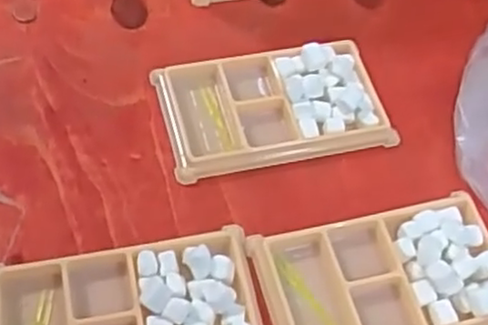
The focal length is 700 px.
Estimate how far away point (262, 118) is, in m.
0.419
